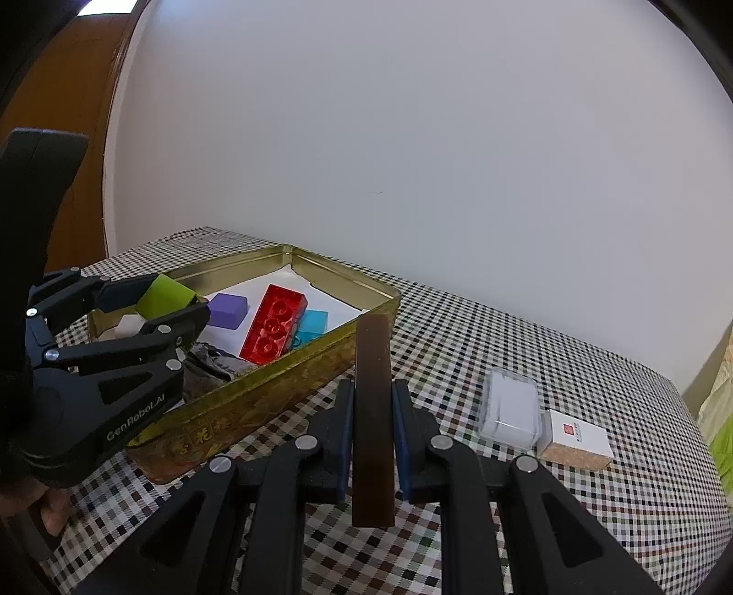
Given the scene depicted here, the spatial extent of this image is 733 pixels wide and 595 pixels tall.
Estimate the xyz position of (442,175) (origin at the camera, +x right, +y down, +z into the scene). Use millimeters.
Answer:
(119, -225, 400)

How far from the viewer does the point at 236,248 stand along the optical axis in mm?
508

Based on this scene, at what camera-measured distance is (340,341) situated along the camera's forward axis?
21.6 centimetres

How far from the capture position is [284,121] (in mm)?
448

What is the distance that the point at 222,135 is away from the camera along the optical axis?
505mm

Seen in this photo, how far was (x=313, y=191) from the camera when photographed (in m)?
0.492

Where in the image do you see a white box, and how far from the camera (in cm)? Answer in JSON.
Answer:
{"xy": [575, 440], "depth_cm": 17.2}

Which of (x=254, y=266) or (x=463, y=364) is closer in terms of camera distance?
(x=463, y=364)

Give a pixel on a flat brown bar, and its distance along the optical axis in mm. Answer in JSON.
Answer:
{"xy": [374, 412], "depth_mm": 103}

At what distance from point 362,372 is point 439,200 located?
1.276 ft

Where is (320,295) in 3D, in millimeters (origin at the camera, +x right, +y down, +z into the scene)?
(-60, -28, 358)

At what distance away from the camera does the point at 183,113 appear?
513 millimetres

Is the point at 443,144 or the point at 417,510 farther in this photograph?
the point at 443,144

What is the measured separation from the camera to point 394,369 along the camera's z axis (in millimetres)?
272

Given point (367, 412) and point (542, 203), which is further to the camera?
point (542, 203)

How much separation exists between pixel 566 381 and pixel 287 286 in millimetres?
393

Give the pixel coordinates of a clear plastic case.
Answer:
[509, 410]

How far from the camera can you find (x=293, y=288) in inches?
14.28

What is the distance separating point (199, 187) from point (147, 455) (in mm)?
717

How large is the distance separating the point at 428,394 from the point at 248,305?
218 millimetres
